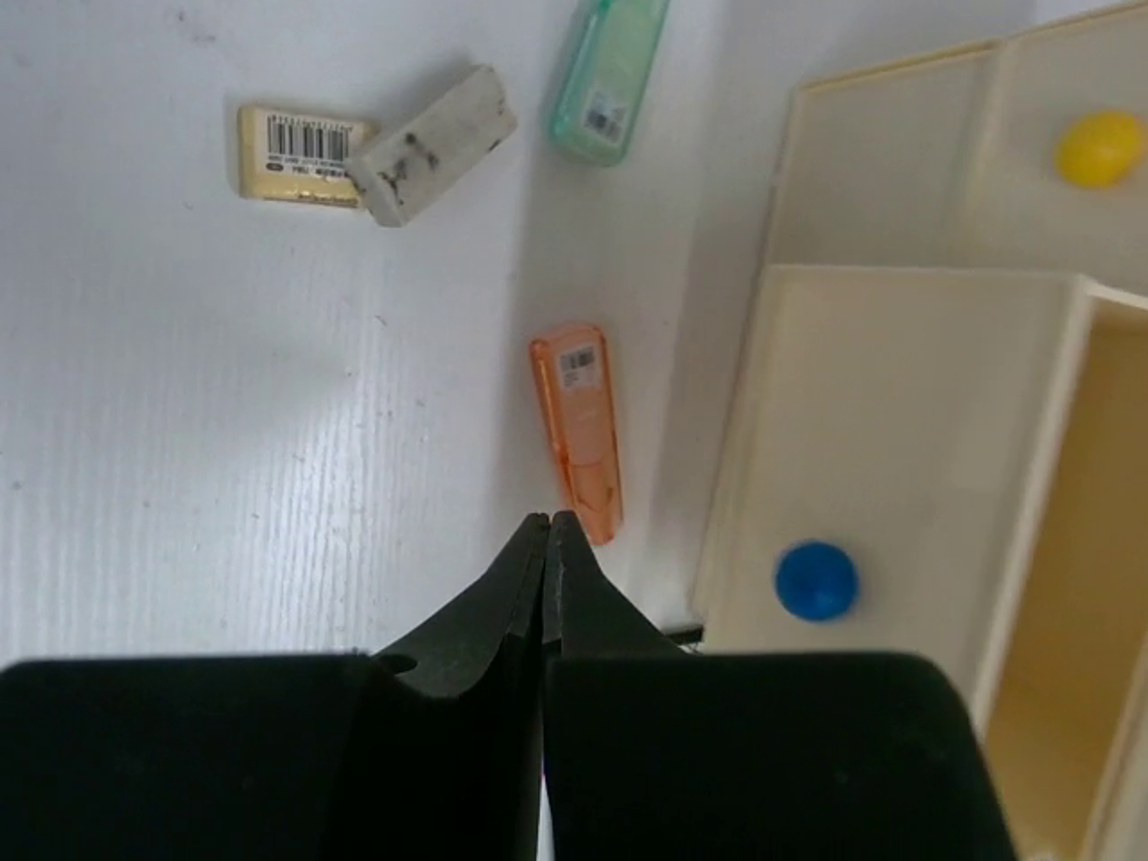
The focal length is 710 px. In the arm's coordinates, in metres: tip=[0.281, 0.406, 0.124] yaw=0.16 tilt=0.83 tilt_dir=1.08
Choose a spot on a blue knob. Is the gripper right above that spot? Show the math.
Blue knob: at (815, 582)
Where the gripper would land: (395, 435)
Offset right in the image ~ 0.054 m
Offset up in the image ~ -0.017 m
Image right, in the arm's axes = (cos(yaw), sin(yaw)) = (cos(0.16), sin(0.16)) = (0.987, 0.159)
Image up, in the arm's axes = (-sin(yaw), cos(yaw)) = (-0.159, 0.987)
Move = offset right * image right + offset up * image up = 0.054 * (0.987, 0.159) + (-0.017) * (-0.159, 0.987) = (0.056, -0.008) m
New position = tip + move = (0.281, 0.406) + (0.056, -0.008) = (0.337, 0.398) m
Length of the move = sqrt(0.056**2 + (-0.008)**2) = 0.057 m
Lined up (within 0.02 m)? 0.057 >= 0.02, so no
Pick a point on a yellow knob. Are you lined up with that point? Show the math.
Yellow knob: at (1102, 147)
Where the gripper would land: (395, 435)
Offset right in the image ~ 0.150 m
Offset up in the image ~ 0.082 m
Image right, in the arm's axes = (cos(yaw), sin(yaw)) = (cos(0.16), sin(0.16)) = (0.987, 0.159)
Image up, in the arm's axes = (-sin(yaw), cos(yaw)) = (-0.159, 0.987)
Move = offset right * image right + offset up * image up = 0.150 * (0.987, 0.159) + 0.082 * (-0.159, 0.987) = (0.135, 0.105) m
New position = tip + move = (0.281, 0.406) + (0.135, 0.105) = (0.416, 0.511) m
Length of the move = sqrt(0.135**2 + 0.105**2) = 0.171 m
Lined up (within 0.02 m)? 0.171 >= 0.02, so no
